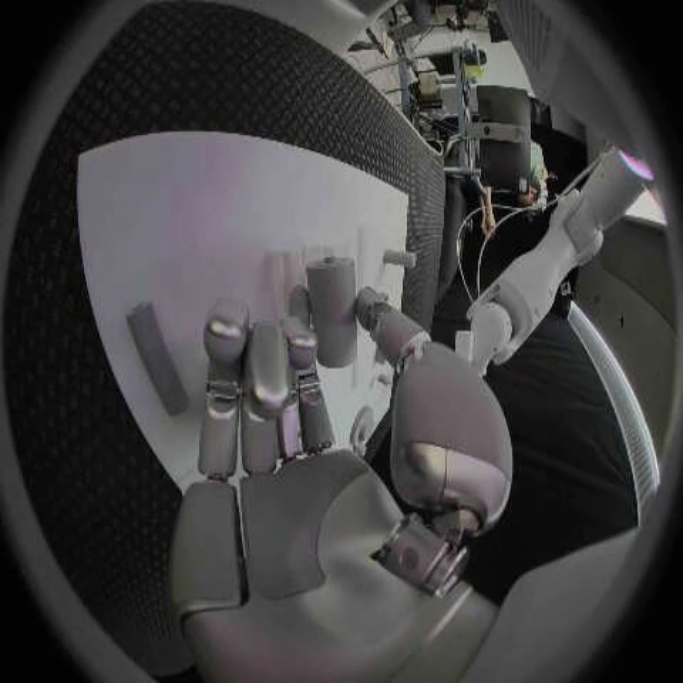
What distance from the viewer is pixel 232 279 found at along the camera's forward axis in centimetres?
11.1

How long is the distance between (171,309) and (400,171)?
0.335m

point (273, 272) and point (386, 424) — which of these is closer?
point (273, 272)

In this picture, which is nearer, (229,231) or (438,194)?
(229,231)

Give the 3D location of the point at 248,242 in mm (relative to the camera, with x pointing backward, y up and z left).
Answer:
(-113, 52, 58)

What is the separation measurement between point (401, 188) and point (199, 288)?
312mm

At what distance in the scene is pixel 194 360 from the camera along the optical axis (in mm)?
101

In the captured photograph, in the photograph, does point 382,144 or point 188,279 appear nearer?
point 188,279

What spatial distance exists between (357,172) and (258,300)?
0.512ft

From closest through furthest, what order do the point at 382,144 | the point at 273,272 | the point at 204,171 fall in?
1. the point at 204,171
2. the point at 273,272
3. the point at 382,144

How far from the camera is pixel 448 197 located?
3.453 feet

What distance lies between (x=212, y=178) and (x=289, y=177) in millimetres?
59

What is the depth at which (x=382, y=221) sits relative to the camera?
0.237 m

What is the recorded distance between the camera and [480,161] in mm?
755

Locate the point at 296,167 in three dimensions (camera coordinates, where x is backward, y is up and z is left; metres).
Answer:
(-0.124, 0.108, 0.031)

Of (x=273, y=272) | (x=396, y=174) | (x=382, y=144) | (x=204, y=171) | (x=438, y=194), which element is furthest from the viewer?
(x=438, y=194)

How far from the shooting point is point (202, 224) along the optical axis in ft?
0.286

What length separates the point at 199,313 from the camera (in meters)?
0.098

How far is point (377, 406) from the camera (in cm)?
37.5

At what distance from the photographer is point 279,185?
0.119 m

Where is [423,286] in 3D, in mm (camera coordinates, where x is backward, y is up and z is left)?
(-478, 115, -235)

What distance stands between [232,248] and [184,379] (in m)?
0.073

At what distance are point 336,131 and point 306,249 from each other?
104 millimetres
